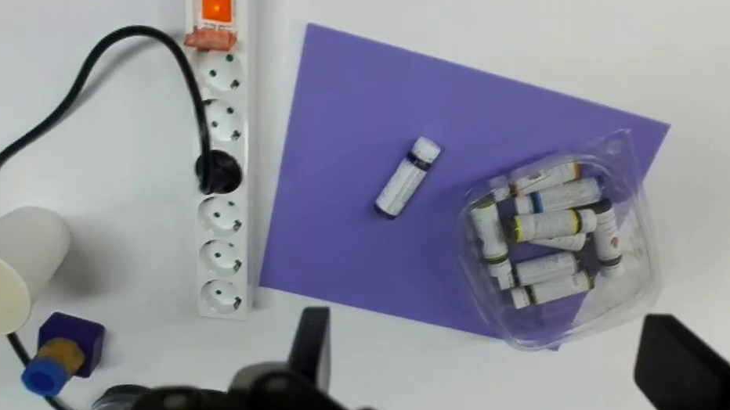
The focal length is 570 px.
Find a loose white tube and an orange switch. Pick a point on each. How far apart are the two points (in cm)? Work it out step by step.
Loose white tube: at (408, 178), depth ~ 50.7 cm
Orange switch: at (216, 5), depth ~ 42.6 cm
Gap in the image plane ~ 18.6 cm
Depth gap = 50.7 - 42.6 = 8.1 cm
Distance = sqrt(gap in the image plane**2 + depth gap**2) = sqrt(18.6**2 + 8.1**2) = 20.3 cm
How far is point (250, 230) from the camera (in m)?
0.539
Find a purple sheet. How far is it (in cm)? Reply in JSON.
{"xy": [361, 231], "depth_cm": 56.0}
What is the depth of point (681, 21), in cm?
46.8
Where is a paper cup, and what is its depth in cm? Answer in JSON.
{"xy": [32, 239], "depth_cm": 49.7}
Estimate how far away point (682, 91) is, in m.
0.496
